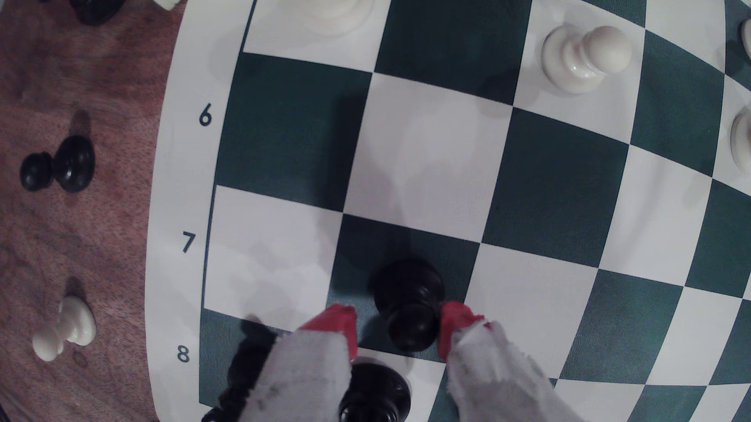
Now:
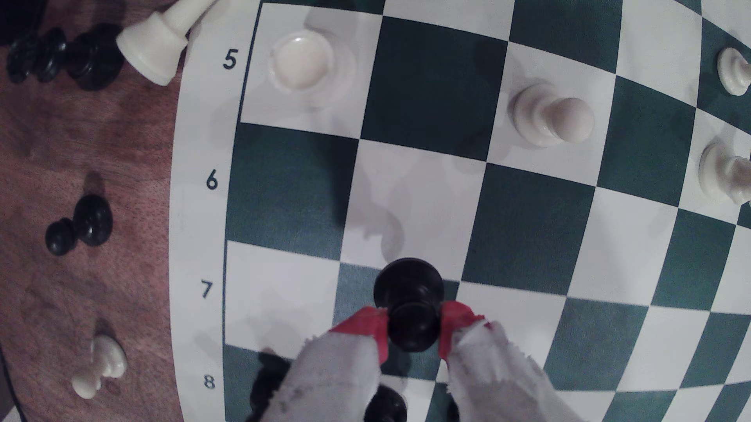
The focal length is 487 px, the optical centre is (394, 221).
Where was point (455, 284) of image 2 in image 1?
[475, 246]
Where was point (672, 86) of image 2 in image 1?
[701, 48]
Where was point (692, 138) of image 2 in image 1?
[723, 105]
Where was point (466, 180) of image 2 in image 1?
[490, 125]
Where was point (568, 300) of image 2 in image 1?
[600, 273]
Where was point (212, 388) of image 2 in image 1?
[186, 361]
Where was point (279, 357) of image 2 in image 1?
[264, 326]
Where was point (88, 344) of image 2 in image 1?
[57, 307]
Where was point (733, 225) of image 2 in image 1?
out of view
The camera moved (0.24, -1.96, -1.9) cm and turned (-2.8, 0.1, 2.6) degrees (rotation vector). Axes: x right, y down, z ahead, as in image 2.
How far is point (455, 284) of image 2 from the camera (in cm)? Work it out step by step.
In image 1: (475, 246)
Lens distortion: small
Corrected for the turn = (475, 246) rotated by (2.8, -0.1, -2.6) degrees = (475, 219)
Parallax in y = 219 − 284 = -65 px
Pixels from centre = 219 − 221 = -2 px
Depth = (focal length × move down − pixels from centre × move ahead) / parallax = (487 × (-1.96) − (-2) × (-1.9)) / (-65) = (-954.52 − 3.8) / (-65) = -958.32 / (-65) = 14.7 cm
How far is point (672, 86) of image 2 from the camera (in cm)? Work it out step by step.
In image 1: (701, 48)
Lens distortion: too large to triangulate
Depth ≈ 12.8 cm
